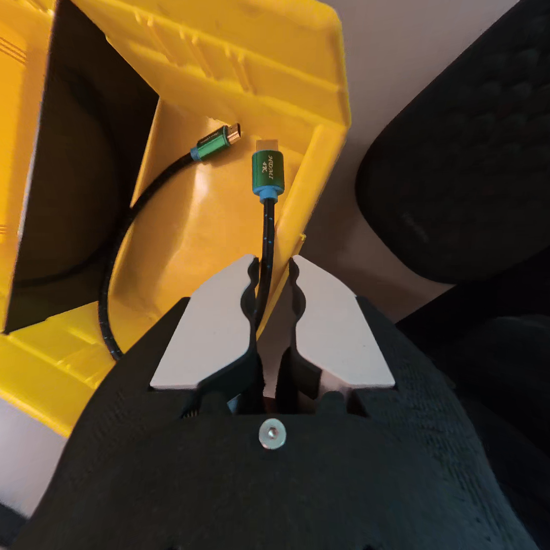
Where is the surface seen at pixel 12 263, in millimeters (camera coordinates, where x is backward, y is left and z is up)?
(-224, 254, 11)

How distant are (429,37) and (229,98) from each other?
138 mm

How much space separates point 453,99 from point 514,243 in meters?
0.098

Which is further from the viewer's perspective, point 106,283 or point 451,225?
point 106,283

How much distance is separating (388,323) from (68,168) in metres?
0.198

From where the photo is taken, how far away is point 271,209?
135 millimetres

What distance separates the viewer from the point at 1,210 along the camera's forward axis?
228 mm

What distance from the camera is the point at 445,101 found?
0.143 meters

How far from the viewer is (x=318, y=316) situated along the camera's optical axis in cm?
8.5

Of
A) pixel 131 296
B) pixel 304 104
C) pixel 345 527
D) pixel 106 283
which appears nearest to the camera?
pixel 345 527

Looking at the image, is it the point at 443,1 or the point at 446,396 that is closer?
the point at 446,396

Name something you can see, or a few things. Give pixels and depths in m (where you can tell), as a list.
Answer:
- yellow bin (238, 59): 0.105 m
- braided black HDMI cable (265, 235)

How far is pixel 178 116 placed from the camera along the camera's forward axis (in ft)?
0.617

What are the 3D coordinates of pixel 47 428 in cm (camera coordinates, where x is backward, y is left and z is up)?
(-28.9, 28.6, -19.3)

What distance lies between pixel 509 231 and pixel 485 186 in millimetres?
32

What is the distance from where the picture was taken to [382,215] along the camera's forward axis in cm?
16.1

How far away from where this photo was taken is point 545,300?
0.170m

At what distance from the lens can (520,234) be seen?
0.477 ft
